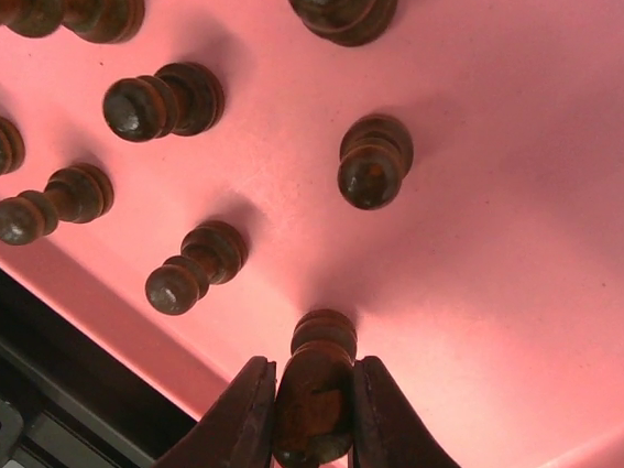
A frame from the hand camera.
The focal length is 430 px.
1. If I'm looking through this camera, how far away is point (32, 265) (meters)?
0.119 meters
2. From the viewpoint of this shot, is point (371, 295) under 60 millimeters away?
no
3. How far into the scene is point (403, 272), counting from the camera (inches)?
4.1 inches
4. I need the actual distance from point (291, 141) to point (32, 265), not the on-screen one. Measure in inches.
3.2 inches
